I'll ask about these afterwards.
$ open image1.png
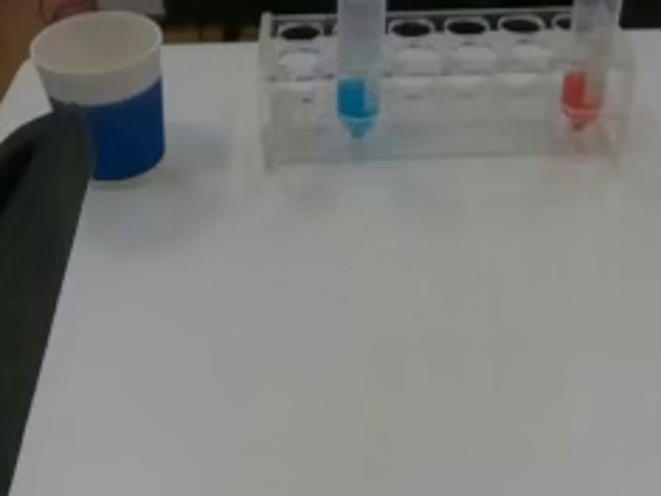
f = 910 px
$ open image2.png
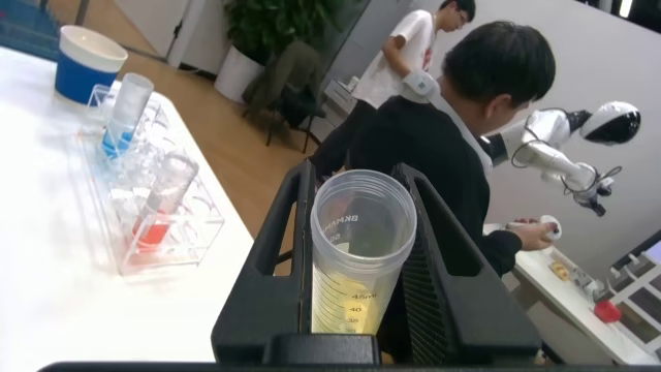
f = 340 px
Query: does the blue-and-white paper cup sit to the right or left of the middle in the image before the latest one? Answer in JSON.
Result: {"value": "left"}
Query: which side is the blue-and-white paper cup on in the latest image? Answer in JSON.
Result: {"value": "left"}
